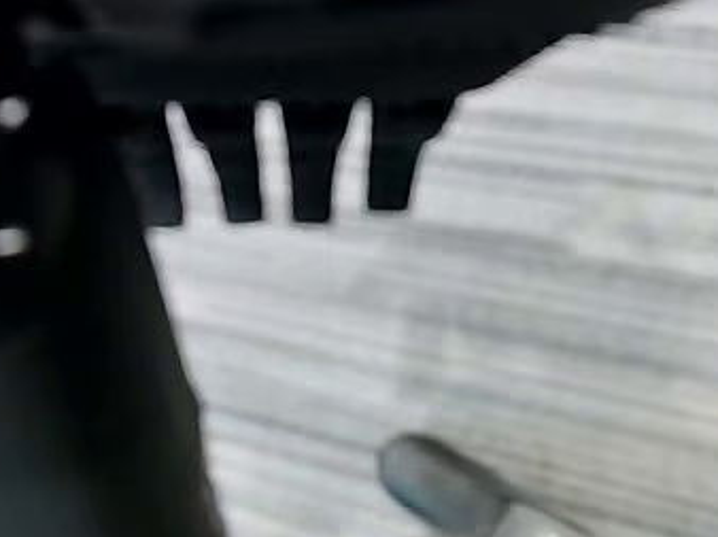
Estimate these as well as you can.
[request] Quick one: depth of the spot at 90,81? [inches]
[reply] about 2.3 inches
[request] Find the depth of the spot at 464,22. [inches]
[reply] about 2.6 inches
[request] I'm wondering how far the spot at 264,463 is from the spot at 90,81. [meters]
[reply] about 0.588 meters
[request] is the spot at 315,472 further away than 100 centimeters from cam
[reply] no
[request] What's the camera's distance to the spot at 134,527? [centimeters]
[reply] about 7.0 centimeters
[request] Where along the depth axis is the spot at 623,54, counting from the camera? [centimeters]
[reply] about 64.4 centimeters
